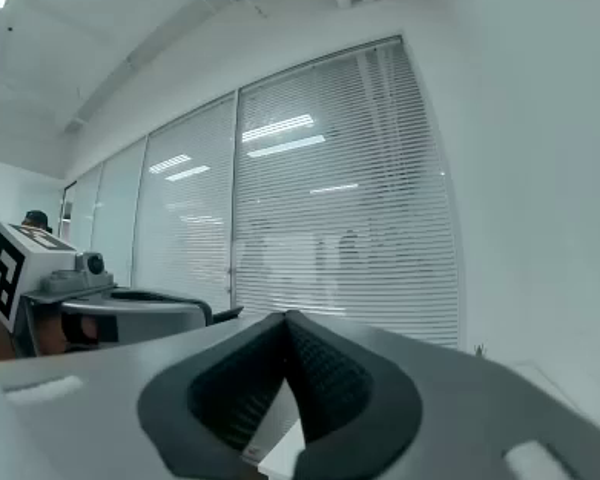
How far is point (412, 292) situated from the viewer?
0.973 metres

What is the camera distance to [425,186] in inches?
37.83

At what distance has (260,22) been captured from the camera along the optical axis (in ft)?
4.642

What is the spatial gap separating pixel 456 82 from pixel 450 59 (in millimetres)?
160

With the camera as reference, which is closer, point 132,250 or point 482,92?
point 482,92

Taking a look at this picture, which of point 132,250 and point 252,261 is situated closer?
point 252,261

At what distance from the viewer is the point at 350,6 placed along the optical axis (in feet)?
3.596

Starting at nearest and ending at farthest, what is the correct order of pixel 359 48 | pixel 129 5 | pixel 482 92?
1. pixel 482 92
2. pixel 359 48
3. pixel 129 5

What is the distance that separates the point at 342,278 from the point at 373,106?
88.7 cm

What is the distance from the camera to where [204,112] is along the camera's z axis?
5.122ft

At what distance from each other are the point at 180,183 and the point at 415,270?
1.646 m

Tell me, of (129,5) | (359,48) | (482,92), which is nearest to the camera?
(482,92)

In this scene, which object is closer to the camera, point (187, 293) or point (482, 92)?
point (482, 92)

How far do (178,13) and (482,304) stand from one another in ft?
11.611

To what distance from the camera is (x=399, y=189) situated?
1008mm

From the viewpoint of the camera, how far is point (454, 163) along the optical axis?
0.892 meters

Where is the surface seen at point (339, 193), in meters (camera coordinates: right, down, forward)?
(0.198, -0.223, 1.119)

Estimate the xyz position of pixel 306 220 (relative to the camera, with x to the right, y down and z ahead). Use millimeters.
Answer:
(32, -100, 1182)

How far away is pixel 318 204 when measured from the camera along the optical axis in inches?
45.64

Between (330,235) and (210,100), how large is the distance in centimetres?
142.0

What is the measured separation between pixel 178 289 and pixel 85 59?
325.4 cm

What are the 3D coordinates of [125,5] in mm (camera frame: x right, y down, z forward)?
(-1804, -2317, 1231)

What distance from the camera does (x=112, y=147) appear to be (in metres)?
2.264
